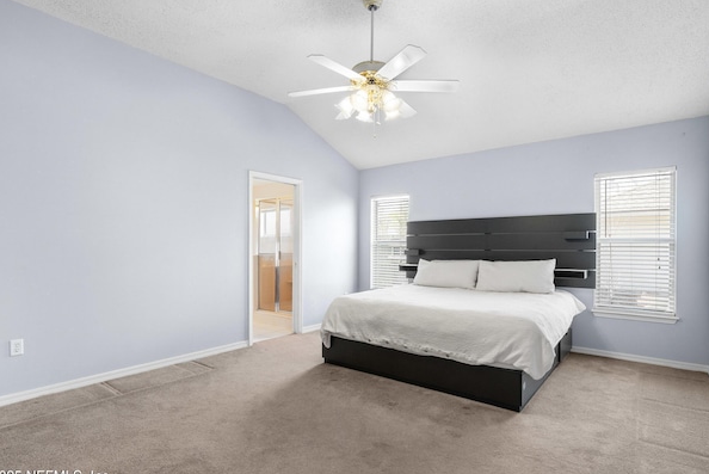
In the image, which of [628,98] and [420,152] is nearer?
[628,98]

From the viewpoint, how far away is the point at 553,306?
331cm

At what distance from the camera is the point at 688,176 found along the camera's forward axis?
363 centimetres

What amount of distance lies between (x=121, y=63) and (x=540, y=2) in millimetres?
3391

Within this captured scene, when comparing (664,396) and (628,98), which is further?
(628,98)

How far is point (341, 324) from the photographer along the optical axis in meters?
3.58

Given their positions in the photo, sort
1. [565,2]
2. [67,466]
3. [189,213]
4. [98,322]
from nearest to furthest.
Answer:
1. [67,466]
2. [565,2]
3. [98,322]
4. [189,213]

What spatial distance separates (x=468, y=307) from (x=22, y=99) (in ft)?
12.2

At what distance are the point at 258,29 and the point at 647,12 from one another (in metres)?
2.84

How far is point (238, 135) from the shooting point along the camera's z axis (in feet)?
14.3

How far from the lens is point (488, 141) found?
15.4 feet

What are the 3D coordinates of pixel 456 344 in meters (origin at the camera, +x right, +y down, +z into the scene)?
(0.77, 0.81, 2.88)

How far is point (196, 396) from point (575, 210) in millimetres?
4168

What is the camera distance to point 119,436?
2.34m

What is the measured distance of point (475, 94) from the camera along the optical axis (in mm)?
3933

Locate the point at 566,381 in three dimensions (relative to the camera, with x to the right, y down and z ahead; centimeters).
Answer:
(183, 125, 328)

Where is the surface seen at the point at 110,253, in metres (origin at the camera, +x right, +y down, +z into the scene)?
(-2.07, 0.14, 3.32)

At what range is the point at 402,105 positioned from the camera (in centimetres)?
308

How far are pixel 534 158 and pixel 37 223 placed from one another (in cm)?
483

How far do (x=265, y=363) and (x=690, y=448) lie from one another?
128 inches

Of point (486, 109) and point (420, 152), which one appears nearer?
point (486, 109)

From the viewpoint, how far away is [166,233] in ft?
12.2

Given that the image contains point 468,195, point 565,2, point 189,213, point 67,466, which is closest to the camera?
point 67,466
